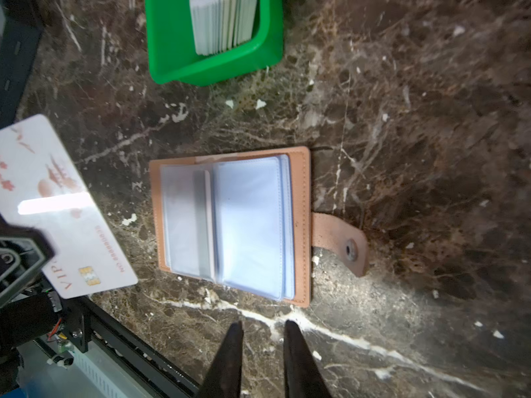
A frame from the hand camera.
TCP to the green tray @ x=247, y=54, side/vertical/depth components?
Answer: Getting the fingertips onto the green tray requires moving 0.6 cm left, 10.2 cm up and 8.1 cm forward.
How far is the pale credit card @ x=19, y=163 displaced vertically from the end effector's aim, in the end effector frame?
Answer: In the tool frame, the up-or-down offset from the tool line to the pale credit card is 5.8 cm up.
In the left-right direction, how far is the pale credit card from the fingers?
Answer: Seen from the wrist camera, the pale credit card is offset from the fingertips by 11.1 cm left.
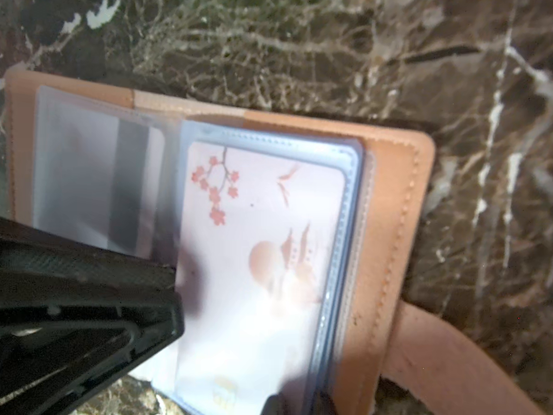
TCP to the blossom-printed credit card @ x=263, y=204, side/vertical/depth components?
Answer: Getting the fingertips onto the blossom-printed credit card @ x=263, y=204 requires moving 0.8 cm left, 5.3 cm up and 2.4 cm forward.
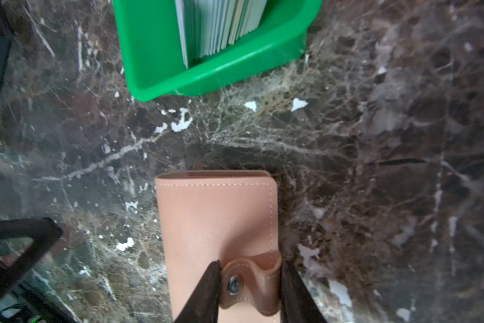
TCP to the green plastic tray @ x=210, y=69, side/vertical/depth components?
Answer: Getting the fingertips onto the green plastic tray requires moving 1.4 cm left, 8.8 cm up and 2.1 cm forward.
